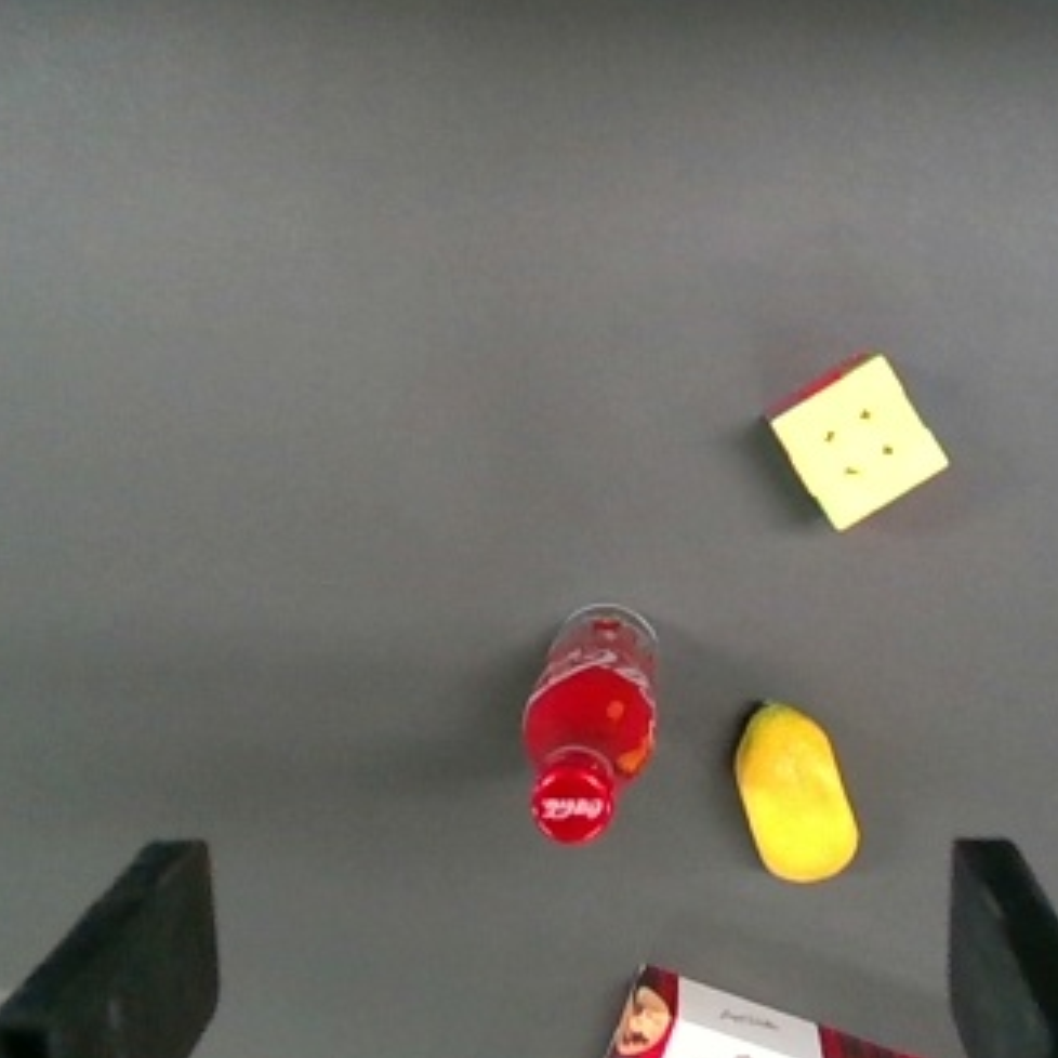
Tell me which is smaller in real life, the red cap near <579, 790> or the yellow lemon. the red cap
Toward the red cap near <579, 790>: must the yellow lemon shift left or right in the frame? left
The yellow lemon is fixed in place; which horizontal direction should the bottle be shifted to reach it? right
